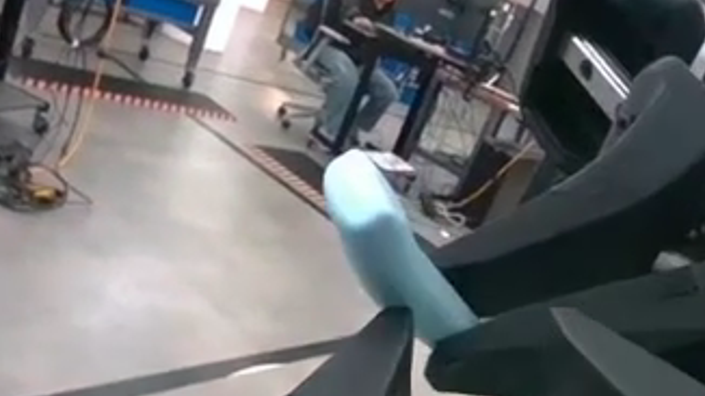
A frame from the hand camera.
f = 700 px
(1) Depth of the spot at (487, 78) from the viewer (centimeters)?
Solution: 469 cm
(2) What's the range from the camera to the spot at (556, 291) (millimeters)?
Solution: 140 mm
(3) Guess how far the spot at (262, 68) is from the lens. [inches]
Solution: 227 in
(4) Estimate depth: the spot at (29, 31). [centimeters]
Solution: 348 cm
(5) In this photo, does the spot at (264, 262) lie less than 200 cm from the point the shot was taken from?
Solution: no
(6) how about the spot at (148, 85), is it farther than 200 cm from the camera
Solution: yes
